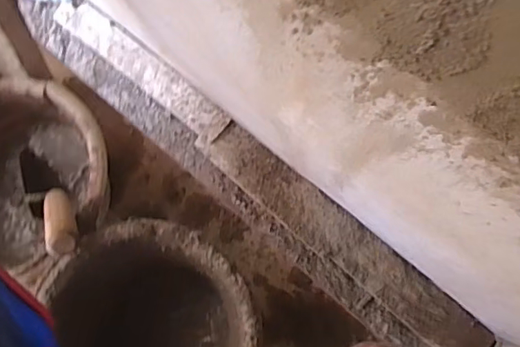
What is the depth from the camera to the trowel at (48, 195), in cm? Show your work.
Opposite edges: (26, 147), (70, 252)
Real span parallel to the image plane ≈ 14.0 cm
Span in pixels = √((70 − 26)² + (252 − 147)²) = 114 px
Focal length ≈ 510 px
Distance = focal length × real span ÷ span in pixels = 510 × 14.0 ÷ 114 = 62.6 cm
